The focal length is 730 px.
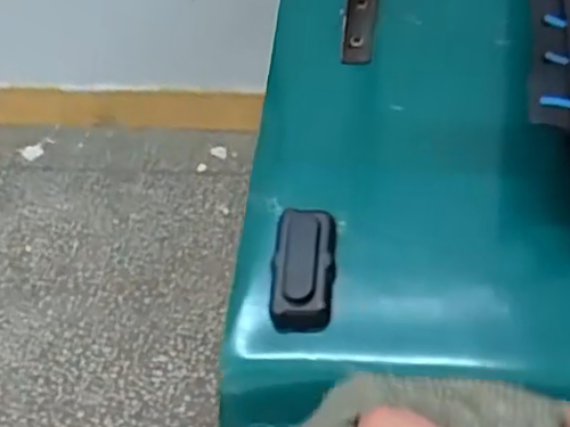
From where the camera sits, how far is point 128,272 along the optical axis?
4.903 feet

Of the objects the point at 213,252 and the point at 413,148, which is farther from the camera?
the point at 213,252

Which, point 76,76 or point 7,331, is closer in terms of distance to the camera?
point 7,331

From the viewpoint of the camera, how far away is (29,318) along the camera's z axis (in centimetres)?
147.0

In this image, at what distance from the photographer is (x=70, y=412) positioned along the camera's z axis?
133.9cm

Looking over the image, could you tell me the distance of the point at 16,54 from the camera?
5.391ft

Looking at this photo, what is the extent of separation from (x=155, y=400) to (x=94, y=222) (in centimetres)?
44.2

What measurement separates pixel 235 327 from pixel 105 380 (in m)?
0.830

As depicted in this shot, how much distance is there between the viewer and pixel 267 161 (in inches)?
26.44

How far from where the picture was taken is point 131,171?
1.641 m

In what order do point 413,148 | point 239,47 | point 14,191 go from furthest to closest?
point 14,191 → point 239,47 → point 413,148

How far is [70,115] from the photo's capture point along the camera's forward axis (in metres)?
1.707

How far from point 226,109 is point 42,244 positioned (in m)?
0.489

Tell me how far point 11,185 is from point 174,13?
0.591 m

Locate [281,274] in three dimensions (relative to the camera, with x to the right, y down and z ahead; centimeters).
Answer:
(-0.3, 5.0, 58.7)

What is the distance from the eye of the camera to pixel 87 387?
136.3cm

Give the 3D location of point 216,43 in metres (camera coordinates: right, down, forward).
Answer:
(-0.132, -0.324, 1.443)

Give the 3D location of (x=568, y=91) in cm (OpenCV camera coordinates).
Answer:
(22.1, -9.4, 57.5)

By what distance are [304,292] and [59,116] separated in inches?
50.62

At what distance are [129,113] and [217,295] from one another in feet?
1.628

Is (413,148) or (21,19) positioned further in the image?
(21,19)

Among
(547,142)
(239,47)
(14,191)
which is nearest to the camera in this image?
(547,142)

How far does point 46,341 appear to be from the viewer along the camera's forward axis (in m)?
1.431
